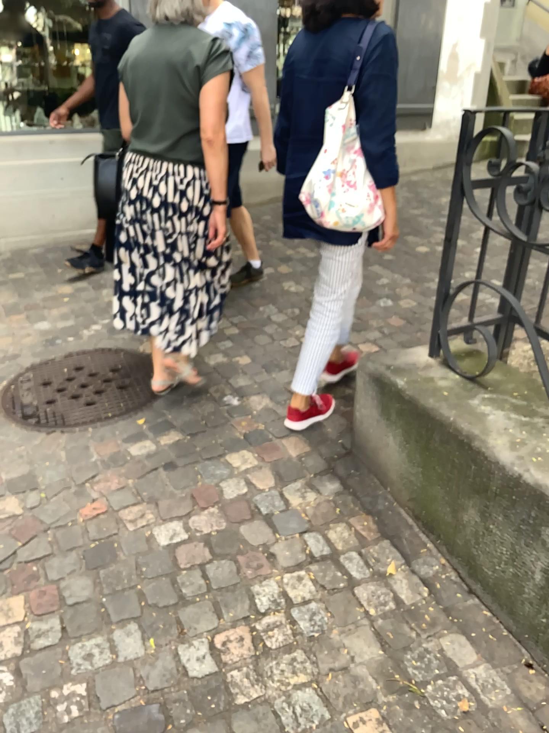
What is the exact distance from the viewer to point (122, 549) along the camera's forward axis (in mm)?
1872

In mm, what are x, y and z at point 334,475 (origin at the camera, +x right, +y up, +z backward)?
(218, -416, -2197)

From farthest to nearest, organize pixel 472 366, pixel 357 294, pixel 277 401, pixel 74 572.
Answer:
pixel 357 294
pixel 277 401
pixel 472 366
pixel 74 572

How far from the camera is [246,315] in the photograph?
3.40 meters

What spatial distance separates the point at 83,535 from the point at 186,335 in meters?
0.89

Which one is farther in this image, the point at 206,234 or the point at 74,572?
the point at 206,234

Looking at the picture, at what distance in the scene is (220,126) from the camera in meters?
2.42

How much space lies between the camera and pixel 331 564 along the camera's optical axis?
6.07 ft

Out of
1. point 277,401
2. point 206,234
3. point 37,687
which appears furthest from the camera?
point 277,401

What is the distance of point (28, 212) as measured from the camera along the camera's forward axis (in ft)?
14.4

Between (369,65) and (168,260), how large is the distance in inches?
38.9

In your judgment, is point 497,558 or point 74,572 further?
point 74,572

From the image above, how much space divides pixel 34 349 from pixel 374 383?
1.83m

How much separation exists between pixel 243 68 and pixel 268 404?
164cm

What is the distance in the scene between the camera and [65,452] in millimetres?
2303

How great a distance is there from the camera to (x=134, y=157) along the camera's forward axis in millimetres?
2230

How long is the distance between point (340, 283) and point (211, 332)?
3.83 ft

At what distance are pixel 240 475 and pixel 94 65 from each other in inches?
113

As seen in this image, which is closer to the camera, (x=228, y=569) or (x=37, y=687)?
(x=37, y=687)

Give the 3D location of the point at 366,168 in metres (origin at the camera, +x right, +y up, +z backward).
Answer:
(0.29, 0.59, -1.90)

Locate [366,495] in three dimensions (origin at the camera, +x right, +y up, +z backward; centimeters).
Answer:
(32, -47, -211)

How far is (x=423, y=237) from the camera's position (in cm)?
452

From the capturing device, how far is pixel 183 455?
2283 millimetres
